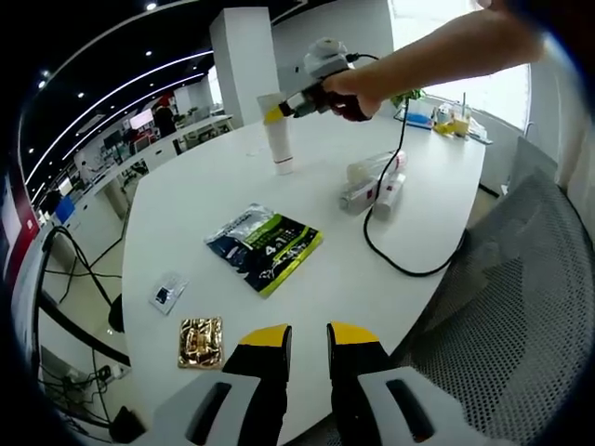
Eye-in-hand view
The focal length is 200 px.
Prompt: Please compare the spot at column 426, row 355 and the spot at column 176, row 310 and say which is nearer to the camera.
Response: the spot at column 426, row 355

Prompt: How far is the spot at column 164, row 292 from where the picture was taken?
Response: 22.7 cm

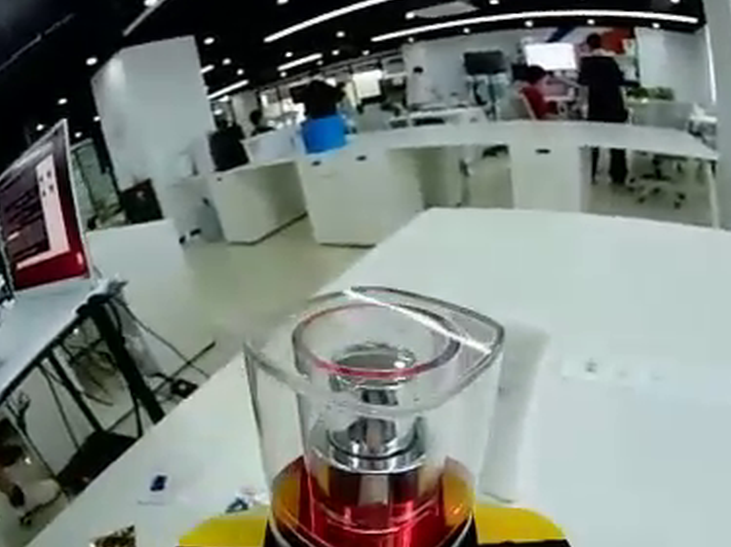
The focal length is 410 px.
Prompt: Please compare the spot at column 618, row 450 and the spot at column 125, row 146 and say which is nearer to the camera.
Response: the spot at column 618, row 450

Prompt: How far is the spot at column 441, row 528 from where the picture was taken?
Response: 7.0 cm

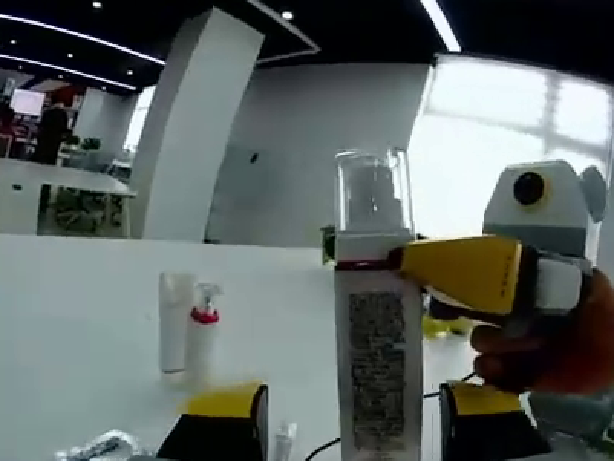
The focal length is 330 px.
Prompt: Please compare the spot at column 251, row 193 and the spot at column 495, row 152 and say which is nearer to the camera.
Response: the spot at column 495, row 152

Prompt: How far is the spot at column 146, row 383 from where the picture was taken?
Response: 41.8 cm

